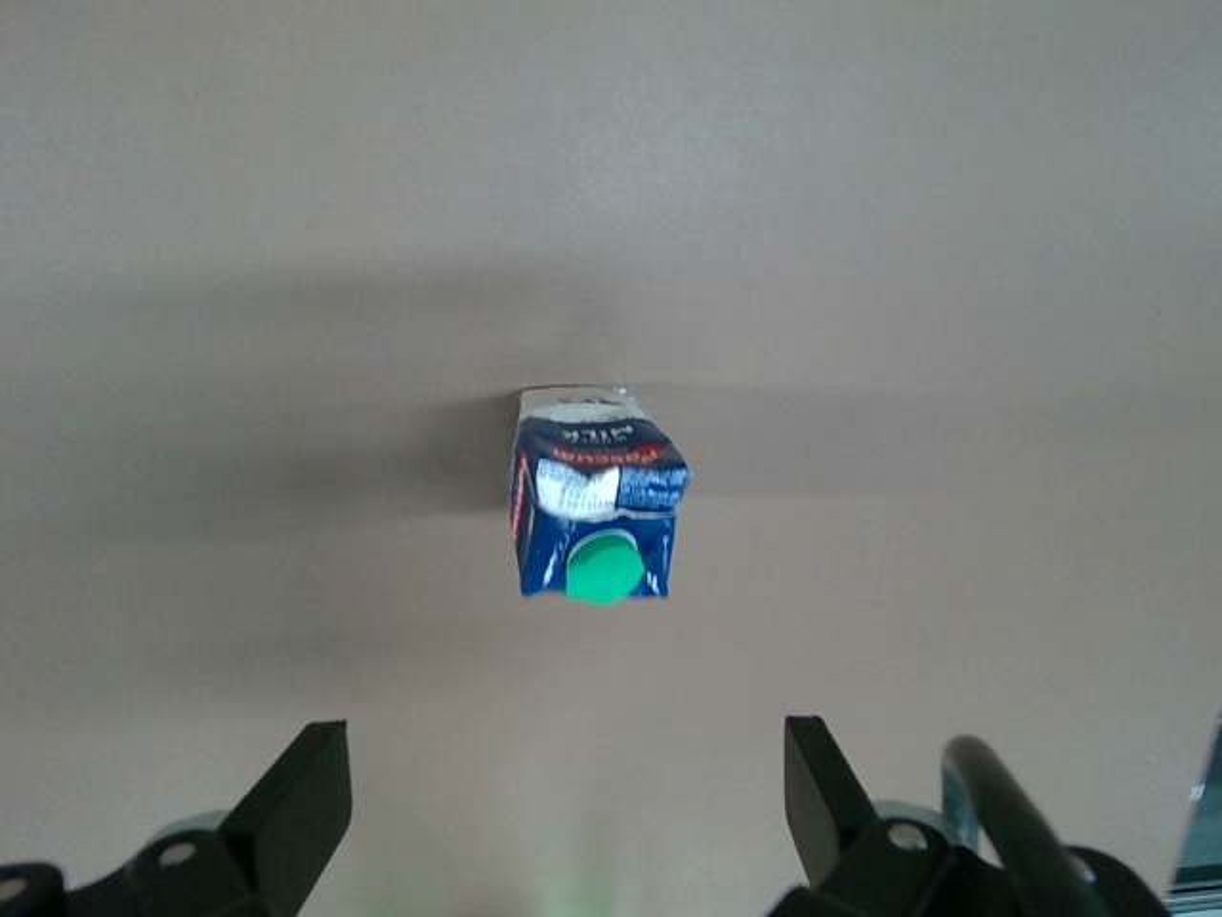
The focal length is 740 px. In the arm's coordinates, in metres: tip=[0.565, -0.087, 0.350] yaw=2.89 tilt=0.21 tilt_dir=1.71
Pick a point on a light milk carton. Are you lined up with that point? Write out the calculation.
Light milk carton: at (596, 505)
Going straight down, the gripper lands at: (555, 497)
Offset right in the picture ≈ 0.017 m
Offset up in the picture ≈ -0.004 m
Picture right, in the arm's axes = (cos(yaw), sin(yaw)) = (cos(2.89), sin(2.89)) = (-0.969, 0.249)
Picture up, in the arm's axes = (-sin(yaw), cos(yaw)) = (-0.249, -0.969)
Move = offset right × picture right + offset up × picture up = 0.017 × (-0.969, 0.249) + (-0.004) × (-0.249, -0.969) = (-0.015, 0.008) m
New position = tip + move = (0.565, -0.087) + (-0.015, 0.008) = (0.550, -0.079) m
Length of the move = √((-0.015)² + 0.008²) = 0.017 m
Lined up (within 0.02 m)? 0.017 < 0.02, so yes
